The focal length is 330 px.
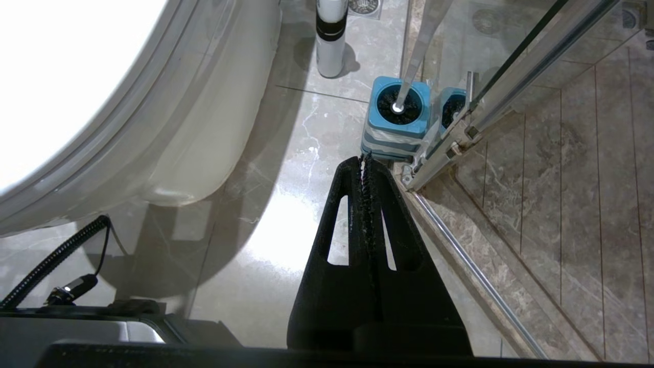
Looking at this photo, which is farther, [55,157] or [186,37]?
[186,37]

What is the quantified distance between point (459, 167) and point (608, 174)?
0.31 metres

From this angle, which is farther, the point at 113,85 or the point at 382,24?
the point at 382,24

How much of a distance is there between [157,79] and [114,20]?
5.5cm

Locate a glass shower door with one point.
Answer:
[516,61]

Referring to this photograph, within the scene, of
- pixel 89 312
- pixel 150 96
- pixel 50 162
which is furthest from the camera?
pixel 89 312

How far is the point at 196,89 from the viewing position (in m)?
0.37

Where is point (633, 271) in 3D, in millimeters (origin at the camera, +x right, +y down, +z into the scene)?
(570, 158, 594)

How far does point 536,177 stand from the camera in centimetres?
63.8

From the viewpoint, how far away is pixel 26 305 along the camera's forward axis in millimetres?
587

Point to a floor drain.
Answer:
(364,5)

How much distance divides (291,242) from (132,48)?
0.43 metres

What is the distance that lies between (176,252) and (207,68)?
15.41 inches

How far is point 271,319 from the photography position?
0.58m

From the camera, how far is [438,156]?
473 millimetres

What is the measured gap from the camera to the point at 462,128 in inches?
15.31

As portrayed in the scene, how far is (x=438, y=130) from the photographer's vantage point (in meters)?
0.49

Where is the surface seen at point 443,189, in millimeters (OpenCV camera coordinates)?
(220, 8, 611)

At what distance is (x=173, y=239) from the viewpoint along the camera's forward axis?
62.6 centimetres
